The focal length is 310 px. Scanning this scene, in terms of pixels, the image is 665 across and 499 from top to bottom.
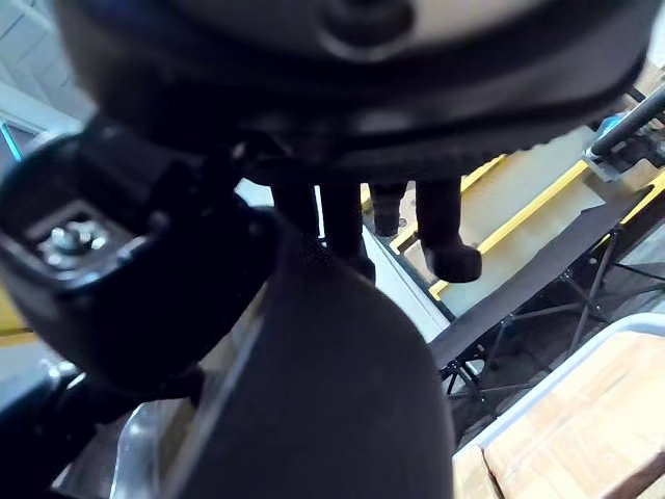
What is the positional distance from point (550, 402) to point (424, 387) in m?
0.381

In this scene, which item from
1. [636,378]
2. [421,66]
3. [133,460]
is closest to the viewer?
[421,66]

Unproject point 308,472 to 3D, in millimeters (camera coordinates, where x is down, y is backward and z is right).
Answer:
(37, -54, -6)

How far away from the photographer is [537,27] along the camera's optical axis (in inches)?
1.67

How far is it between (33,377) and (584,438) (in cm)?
37.4

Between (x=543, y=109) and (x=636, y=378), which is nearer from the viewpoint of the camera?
(x=543, y=109)

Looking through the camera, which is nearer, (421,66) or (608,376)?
(421,66)

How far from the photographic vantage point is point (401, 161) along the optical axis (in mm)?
63

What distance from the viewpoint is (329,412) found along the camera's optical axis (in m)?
0.058

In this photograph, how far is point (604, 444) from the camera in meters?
0.255

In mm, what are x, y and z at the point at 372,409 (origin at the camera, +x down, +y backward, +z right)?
(28, -59, 6)

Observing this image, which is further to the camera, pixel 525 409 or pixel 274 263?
pixel 525 409

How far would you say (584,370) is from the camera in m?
0.354

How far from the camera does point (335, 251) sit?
0.395ft

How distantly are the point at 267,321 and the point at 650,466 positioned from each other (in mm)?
303

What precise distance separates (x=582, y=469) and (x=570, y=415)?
7.1 centimetres

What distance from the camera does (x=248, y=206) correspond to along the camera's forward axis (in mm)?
65

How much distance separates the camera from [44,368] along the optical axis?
2.49 inches

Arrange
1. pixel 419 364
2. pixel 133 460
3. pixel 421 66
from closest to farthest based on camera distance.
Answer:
pixel 421 66 < pixel 419 364 < pixel 133 460

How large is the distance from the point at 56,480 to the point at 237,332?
0.041 m

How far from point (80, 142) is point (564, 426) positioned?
0.406 meters

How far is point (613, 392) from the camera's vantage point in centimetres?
29.6

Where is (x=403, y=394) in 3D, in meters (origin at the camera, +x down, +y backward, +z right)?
(0.027, -0.061, 0.012)
